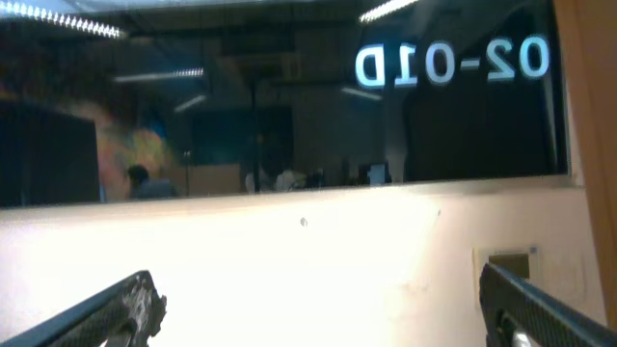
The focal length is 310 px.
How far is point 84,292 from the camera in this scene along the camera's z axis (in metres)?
0.65

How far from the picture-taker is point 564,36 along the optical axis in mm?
610

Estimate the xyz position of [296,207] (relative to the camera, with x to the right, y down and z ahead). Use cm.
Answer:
(-1.9, 7.3, 64.4)

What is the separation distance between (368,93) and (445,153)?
0.20 meters

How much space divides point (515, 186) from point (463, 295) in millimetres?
244

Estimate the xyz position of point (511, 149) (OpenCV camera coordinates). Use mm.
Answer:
(426, -46, 643)

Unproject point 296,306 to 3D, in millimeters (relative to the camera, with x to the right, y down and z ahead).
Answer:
(-19, 272, 635)

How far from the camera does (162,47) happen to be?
689 millimetres

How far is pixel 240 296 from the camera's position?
0.64m

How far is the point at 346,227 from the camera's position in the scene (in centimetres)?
63.6

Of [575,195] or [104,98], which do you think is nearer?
[575,195]

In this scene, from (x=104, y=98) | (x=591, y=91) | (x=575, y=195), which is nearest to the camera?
(x=591, y=91)

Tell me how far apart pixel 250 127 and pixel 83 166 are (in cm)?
38.0

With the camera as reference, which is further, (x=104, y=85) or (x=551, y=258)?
(x=104, y=85)

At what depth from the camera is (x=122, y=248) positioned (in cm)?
65.4

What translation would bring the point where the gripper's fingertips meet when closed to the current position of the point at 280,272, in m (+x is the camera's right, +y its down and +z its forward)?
(-0.052, 0.169, 0.544)

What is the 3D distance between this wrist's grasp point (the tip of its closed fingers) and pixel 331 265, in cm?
56.3

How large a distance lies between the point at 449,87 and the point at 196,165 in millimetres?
563

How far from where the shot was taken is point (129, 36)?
2.271 ft

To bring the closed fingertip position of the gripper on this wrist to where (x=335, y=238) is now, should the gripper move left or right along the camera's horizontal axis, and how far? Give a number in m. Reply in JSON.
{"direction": "right", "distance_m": 0.062}

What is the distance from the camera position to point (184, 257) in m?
0.65

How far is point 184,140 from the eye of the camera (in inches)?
26.80

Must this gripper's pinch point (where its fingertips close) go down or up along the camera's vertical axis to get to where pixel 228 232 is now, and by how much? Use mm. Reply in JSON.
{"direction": "down", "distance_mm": 90}

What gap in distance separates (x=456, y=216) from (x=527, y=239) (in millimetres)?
147

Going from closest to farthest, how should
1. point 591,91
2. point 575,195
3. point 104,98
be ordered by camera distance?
point 591,91 → point 575,195 → point 104,98

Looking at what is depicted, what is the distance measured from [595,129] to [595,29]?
0.18 m

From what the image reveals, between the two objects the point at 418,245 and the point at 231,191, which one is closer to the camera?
the point at 418,245
